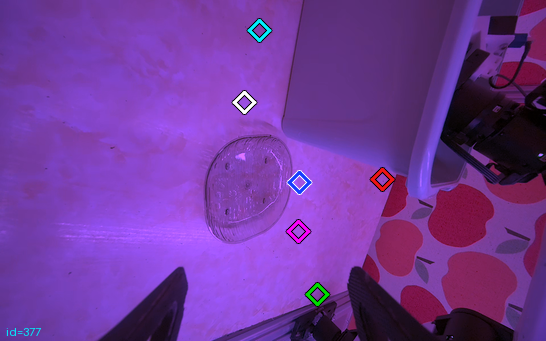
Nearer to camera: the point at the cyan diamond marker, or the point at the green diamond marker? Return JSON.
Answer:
{"value": "point at the cyan diamond marker"}
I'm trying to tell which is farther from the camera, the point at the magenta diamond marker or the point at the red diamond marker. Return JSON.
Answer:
{"value": "point at the red diamond marker"}
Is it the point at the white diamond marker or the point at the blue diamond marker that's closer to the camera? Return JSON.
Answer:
{"value": "point at the white diamond marker"}
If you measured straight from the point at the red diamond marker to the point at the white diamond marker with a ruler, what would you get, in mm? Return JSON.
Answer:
{"value_mm": 554}
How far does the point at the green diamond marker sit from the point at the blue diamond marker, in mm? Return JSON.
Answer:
{"value_mm": 347}
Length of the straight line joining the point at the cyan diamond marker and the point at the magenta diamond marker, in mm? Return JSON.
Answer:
{"value_mm": 332}
